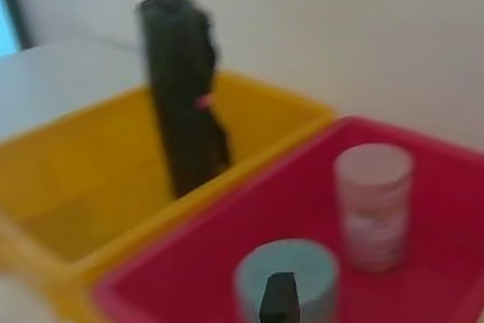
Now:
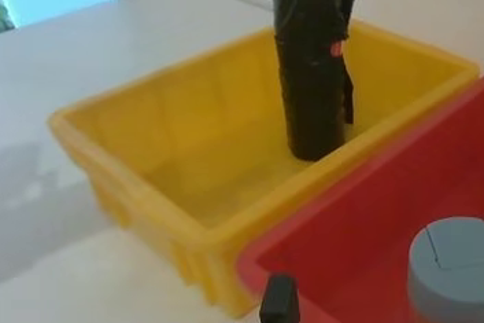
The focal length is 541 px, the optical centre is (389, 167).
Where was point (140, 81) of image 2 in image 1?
[20, 136]
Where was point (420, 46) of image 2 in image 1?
[286, 94]
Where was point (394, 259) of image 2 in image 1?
hidden
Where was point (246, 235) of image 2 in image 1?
[107, 268]
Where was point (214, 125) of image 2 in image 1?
[98, 173]
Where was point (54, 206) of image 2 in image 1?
out of view
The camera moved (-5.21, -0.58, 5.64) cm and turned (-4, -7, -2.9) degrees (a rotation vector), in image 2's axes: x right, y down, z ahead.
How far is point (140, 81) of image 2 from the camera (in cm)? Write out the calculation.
In image 1: (20, 136)
Lens distortion: too large to triangulate
Depth by eye ≈ 37.6 cm
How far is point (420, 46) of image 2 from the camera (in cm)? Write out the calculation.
In image 1: (286, 94)
Lens distortion: small
Without the rotation = (286, 94) rotated by (4, 7, 2.9) degrees = (357, 53)
Disparity in x = 357 - 420 = -63 px
Pixels from centre = 357 - 389 = -32 px
Depth = (focal length × move right - pixels from centre × move ahead) / disparity = (541 × (-5.21) - (-32) × 5.64) / (-63) = (-2818.61 - (-180.48)) / (-63) = -2638.13 / (-63) = 41.9 cm
